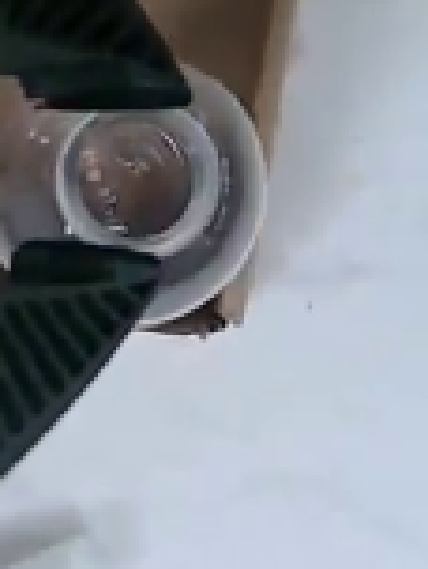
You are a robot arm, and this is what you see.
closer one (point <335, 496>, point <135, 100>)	point <135, 100>
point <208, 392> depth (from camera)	9.5 in
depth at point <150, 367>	9.5 in
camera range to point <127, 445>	9.5 in
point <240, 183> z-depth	6.0 in
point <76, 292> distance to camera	4.7 in
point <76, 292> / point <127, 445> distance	5.1 in
